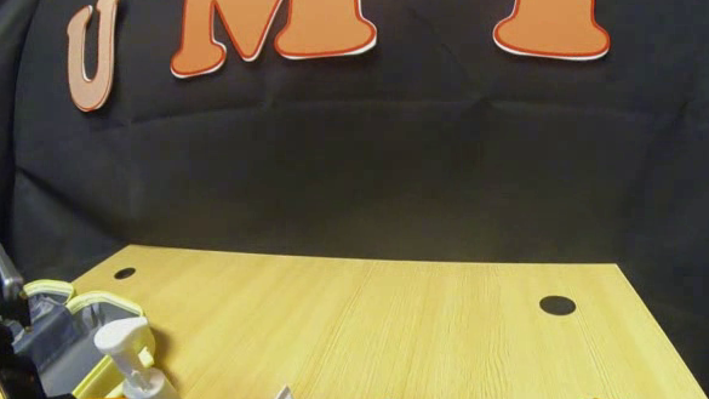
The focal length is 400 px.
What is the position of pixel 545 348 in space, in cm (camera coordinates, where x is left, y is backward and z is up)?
(-22.2, -39.5, -20.6)

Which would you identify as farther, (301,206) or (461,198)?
(301,206)

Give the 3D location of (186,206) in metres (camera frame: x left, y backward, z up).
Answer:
(0.339, -0.721, -0.007)

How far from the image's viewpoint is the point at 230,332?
51.9 cm

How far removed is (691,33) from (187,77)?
31.63 inches

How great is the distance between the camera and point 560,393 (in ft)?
1.040

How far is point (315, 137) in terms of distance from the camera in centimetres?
59.9

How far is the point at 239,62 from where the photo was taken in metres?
0.567

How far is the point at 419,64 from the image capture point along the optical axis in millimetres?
509

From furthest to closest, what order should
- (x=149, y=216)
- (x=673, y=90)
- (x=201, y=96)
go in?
(x=149, y=216) > (x=201, y=96) > (x=673, y=90)

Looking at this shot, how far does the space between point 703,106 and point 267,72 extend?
0.682 meters

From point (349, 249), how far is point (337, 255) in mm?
30

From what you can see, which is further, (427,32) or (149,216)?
(149,216)

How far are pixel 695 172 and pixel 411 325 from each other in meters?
0.535

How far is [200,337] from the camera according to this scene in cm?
51.1

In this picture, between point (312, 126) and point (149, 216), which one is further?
point (149, 216)

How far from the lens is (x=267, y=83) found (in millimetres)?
574

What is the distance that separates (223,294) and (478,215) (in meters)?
0.455

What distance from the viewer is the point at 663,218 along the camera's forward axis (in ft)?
1.652

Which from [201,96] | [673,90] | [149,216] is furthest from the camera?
[149,216]

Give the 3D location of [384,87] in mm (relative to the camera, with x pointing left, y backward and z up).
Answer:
(-35, -537, 180)

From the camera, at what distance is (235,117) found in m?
0.614

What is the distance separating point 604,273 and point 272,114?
62.3 cm
